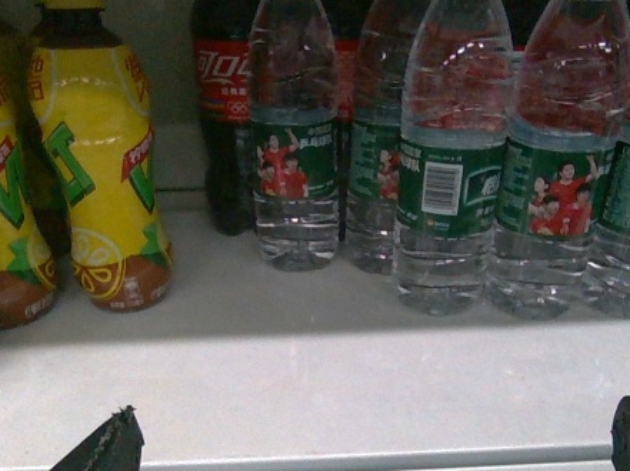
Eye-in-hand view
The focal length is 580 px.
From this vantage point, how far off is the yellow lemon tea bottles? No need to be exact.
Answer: roughly 332 mm
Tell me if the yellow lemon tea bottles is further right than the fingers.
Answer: no
